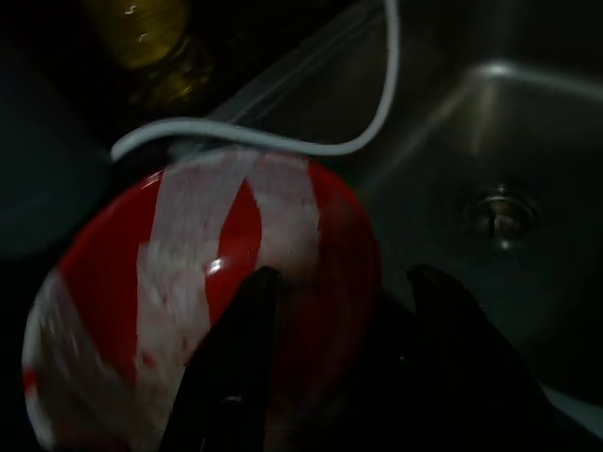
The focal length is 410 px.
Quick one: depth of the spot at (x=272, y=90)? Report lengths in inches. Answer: 14.8
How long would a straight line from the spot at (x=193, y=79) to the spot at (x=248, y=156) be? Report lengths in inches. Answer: 8.3
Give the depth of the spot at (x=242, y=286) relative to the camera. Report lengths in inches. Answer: 4.0
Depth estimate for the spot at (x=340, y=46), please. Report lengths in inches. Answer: 16.1
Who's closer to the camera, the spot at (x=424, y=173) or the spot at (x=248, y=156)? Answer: spot at (x=248, y=156)
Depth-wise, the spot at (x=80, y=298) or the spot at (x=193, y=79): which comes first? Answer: spot at (x=80, y=298)
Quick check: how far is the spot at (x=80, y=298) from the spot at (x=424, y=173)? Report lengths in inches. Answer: 17.6
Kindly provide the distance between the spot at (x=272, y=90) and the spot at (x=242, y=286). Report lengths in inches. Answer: 12.2
